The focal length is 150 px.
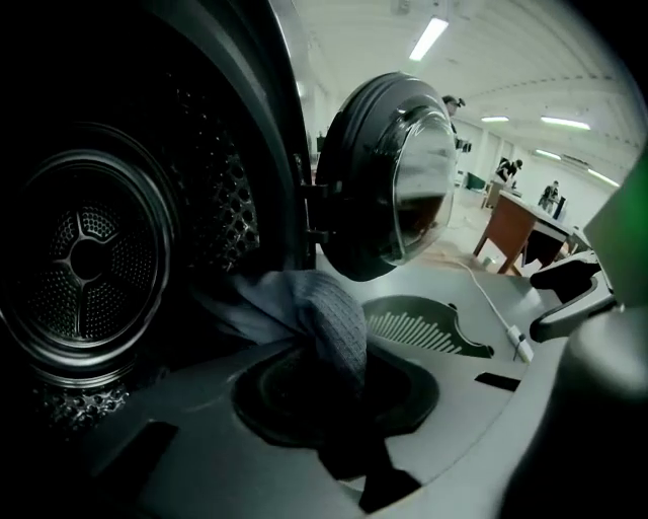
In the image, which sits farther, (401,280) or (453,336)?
(401,280)

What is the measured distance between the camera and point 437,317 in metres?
0.291

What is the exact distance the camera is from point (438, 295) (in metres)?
0.617

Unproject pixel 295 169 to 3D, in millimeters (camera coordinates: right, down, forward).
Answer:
(-38, -102, 158)

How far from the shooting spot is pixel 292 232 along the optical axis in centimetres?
19.8

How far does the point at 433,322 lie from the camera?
30.3cm

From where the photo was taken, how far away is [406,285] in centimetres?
68.2

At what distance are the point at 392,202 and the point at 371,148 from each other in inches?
2.99

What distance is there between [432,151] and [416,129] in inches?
3.27

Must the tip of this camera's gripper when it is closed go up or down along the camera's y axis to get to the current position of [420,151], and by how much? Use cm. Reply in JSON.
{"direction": "up", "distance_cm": 22.7}

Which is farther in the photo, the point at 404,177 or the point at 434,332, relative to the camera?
the point at 434,332

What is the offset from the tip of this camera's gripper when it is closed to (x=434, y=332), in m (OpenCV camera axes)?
(0.252, 0.128, 0.198)

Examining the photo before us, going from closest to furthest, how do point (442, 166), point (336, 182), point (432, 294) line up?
point (336, 182), point (442, 166), point (432, 294)

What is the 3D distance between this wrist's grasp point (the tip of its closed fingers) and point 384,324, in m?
0.306

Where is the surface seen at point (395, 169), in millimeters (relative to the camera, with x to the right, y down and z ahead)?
(89, -118, 176)

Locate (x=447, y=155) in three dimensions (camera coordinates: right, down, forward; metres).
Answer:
(0.269, -0.235, 0.254)

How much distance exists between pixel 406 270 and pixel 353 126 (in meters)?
0.763

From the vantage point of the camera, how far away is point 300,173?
16.8 cm

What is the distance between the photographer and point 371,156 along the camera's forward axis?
16.7 cm

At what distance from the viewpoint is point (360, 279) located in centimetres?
34.8

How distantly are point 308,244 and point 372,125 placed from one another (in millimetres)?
186

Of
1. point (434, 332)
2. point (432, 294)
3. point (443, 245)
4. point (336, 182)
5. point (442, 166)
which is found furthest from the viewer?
point (443, 245)

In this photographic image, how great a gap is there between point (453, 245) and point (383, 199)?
1506 mm

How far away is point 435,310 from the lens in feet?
0.943

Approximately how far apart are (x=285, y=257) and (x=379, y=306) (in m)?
0.221
